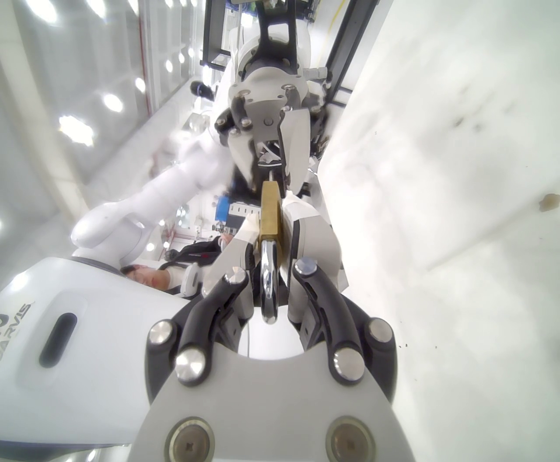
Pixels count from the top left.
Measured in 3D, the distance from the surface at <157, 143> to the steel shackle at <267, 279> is 571 centimetres.
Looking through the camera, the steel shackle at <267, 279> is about 9 centimetres away.
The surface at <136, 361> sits 28 centimetres from the camera.
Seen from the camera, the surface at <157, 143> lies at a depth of 474 centimetres.
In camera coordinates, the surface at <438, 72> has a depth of 23 centimetres.
